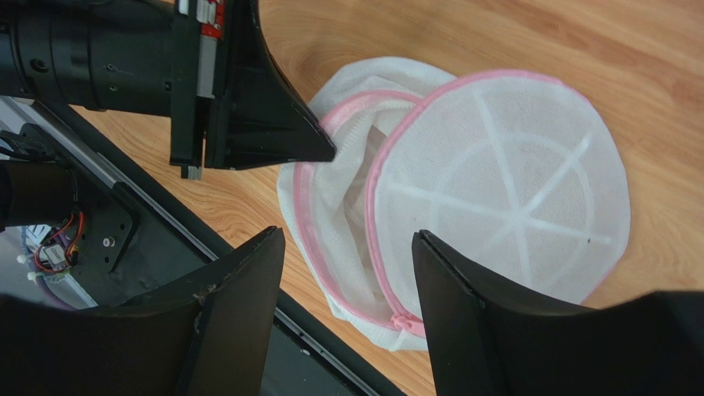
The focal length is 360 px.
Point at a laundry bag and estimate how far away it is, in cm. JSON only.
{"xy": [477, 160], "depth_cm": 19.2}
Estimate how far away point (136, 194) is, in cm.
35.4
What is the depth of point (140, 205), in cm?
34.7
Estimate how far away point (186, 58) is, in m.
0.152
